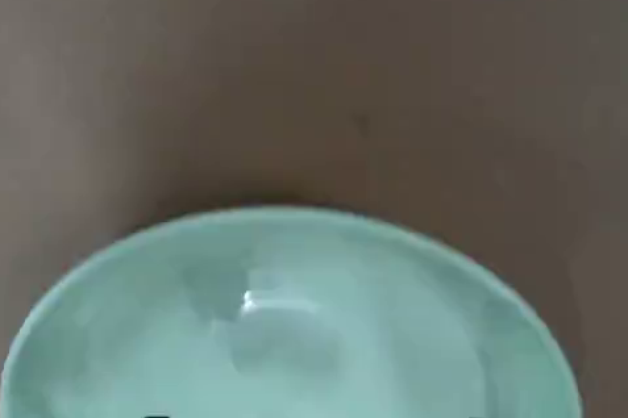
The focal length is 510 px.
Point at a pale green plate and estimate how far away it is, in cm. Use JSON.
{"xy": [317, 351], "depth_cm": 17.7}
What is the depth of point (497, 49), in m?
0.138
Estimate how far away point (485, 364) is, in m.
0.177
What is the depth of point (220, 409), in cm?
18.7
